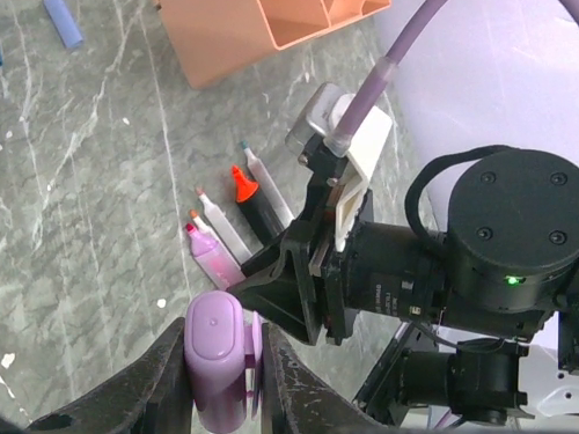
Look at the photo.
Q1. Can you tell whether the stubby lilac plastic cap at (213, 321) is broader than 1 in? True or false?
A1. False

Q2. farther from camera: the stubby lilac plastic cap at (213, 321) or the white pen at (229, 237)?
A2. The white pen

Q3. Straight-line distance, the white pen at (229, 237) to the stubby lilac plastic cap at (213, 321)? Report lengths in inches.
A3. 11.6 in

